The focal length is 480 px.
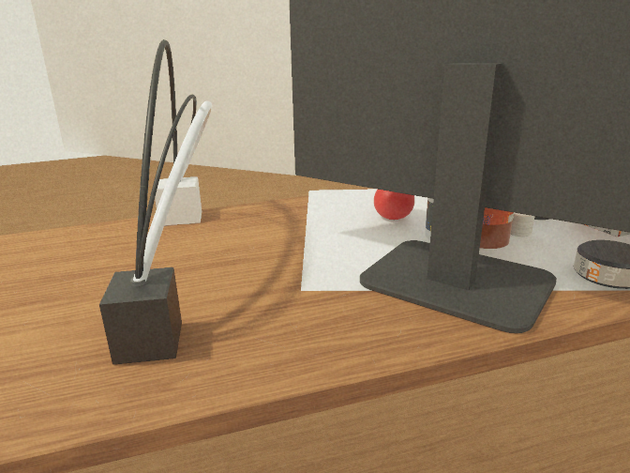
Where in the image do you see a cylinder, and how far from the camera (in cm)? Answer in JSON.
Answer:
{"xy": [522, 224], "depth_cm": 79.0}

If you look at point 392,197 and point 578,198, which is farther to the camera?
point 392,197

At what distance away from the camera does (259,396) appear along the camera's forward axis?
0.46m

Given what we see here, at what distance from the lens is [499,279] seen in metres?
0.65

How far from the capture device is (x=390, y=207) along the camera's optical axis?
845mm

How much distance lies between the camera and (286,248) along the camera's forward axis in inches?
30.46

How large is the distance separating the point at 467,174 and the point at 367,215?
0.34 meters

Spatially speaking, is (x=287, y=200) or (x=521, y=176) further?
(x=287, y=200)

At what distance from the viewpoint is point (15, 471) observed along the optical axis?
1.281 ft

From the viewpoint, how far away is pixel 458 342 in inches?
21.12

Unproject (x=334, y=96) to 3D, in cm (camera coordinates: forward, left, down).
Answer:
(66.8, -2.6, -19.5)

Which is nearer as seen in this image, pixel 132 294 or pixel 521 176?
pixel 132 294

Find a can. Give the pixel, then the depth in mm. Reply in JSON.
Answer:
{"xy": [613, 264], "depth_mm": 631}

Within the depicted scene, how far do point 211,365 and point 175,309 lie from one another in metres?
0.08

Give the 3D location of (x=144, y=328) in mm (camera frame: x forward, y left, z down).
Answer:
(488, 178, 97)

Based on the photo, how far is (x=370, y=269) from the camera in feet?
2.22

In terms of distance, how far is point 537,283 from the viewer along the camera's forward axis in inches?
24.96

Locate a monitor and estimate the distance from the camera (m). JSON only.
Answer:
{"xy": [502, 128], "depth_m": 0.557}

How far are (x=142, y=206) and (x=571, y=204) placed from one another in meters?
0.46

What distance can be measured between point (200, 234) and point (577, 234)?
630 mm
